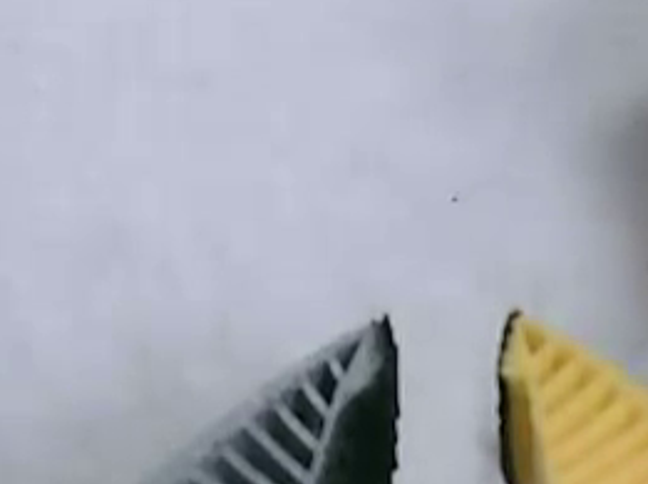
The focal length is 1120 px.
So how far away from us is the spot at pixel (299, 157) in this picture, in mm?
approx. 224 mm
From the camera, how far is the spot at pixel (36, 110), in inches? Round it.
approx. 10 in
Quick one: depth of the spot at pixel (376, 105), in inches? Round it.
approx. 9 in
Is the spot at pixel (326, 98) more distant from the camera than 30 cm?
no
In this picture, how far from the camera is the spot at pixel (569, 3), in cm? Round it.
approx. 23 cm
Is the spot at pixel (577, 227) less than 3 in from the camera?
no
